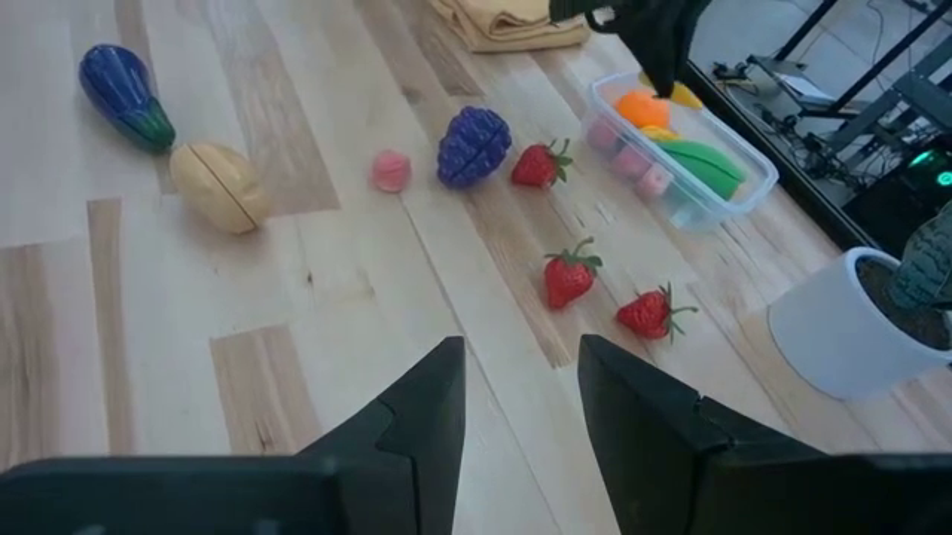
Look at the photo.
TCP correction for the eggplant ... 8.6 in to the left, 2.2 in up
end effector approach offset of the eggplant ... 8.0 in
